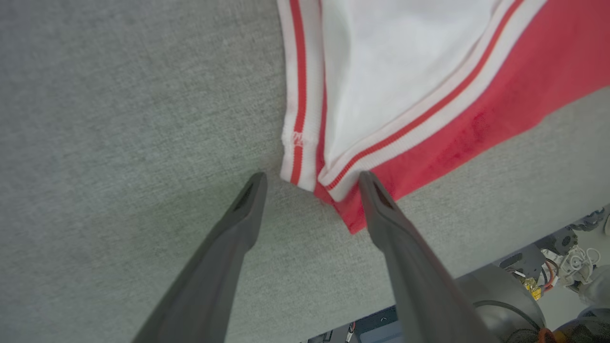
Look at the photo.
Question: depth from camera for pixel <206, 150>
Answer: Roughly 9.6 centimeters

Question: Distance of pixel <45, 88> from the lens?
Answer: Roughly 7.9 centimeters

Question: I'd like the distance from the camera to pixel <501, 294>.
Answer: Roughly 29.3 centimeters

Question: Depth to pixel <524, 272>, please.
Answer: Roughly 46.3 centimeters

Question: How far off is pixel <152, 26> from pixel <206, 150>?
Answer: Roughly 4.8 centimeters

